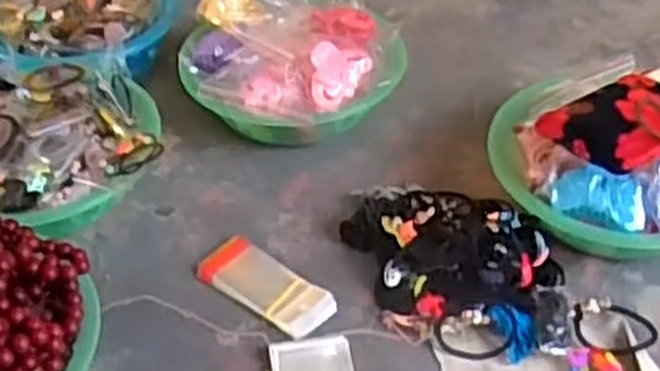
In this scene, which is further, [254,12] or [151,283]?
[254,12]

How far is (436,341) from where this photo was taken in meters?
0.782

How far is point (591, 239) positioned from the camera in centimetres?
82.0

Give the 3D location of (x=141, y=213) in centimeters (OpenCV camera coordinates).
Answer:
(-18.7, 2.8, 89.9)

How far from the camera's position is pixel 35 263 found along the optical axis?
0.728m

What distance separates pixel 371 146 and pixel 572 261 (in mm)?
247

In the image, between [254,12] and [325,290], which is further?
[254,12]

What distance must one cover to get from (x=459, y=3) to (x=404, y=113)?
0.812ft

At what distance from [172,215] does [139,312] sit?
12.8 cm

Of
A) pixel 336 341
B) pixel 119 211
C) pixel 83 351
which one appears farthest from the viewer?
pixel 119 211

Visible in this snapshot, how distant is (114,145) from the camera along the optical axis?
88.6 centimetres

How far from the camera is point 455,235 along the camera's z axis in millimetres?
792

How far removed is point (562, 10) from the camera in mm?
1181

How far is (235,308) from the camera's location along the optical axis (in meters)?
0.806

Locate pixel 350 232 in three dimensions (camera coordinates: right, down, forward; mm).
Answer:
(19, 45, 863)

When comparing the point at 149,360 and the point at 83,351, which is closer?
the point at 83,351

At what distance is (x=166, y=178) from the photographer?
3.081 feet

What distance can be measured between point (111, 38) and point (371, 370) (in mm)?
465

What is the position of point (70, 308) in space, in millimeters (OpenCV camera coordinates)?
(-205, 97, 720)

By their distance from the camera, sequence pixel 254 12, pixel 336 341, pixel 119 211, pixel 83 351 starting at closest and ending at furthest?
pixel 83 351 → pixel 336 341 → pixel 119 211 → pixel 254 12

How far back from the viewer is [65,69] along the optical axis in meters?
0.918

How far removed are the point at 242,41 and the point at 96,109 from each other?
17.4 cm

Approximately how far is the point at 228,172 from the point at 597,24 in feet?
1.730
